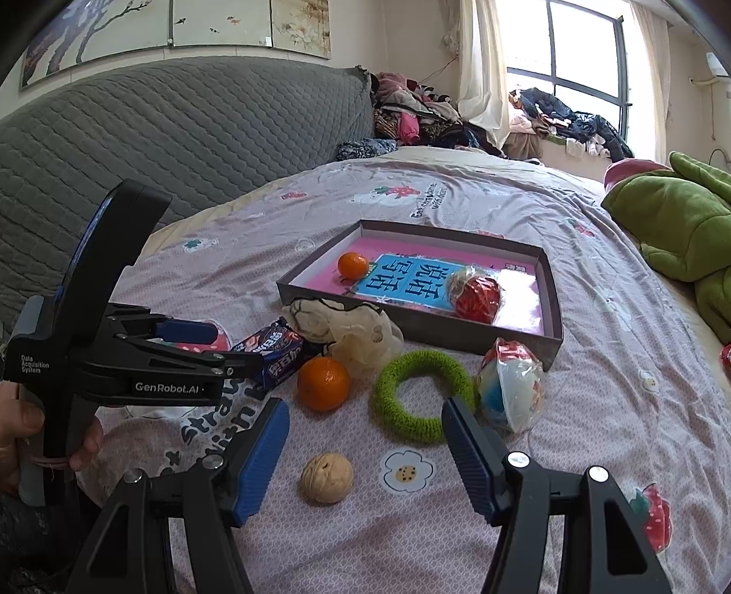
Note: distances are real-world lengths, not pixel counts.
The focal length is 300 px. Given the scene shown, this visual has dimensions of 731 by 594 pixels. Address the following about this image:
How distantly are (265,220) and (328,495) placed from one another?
558mm

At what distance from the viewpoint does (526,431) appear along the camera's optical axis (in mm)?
178

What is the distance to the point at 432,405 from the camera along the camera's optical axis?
8.09 inches

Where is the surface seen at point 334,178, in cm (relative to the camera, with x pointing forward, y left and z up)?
(84.6, 9.5, 36.3)

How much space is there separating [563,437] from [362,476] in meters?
0.153

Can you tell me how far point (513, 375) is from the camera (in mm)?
171

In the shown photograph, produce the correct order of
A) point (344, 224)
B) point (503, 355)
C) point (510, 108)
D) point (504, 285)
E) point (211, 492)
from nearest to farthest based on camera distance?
point (211, 492), point (503, 355), point (504, 285), point (344, 224), point (510, 108)

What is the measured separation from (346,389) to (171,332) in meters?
0.148

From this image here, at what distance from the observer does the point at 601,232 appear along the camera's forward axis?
0.509 metres

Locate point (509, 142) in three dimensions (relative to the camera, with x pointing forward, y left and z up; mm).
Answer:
(2119, -1251, 1401)

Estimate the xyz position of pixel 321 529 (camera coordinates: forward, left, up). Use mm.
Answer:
(134, 27, -137)

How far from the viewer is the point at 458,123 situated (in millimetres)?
1862

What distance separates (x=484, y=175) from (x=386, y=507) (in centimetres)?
93.6

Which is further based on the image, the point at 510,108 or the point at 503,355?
the point at 510,108

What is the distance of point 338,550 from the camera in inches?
4.77

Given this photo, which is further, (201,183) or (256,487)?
(201,183)

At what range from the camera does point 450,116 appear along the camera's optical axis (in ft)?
5.907

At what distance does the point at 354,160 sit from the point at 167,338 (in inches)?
46.29

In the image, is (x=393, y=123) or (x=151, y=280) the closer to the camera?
(x=151, y=280)

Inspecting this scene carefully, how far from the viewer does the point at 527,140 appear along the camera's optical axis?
208.2 centimetres

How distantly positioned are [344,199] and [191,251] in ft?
1.187

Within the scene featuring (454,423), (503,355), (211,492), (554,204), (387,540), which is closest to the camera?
(211,492)

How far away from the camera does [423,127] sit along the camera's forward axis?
174.8 cm
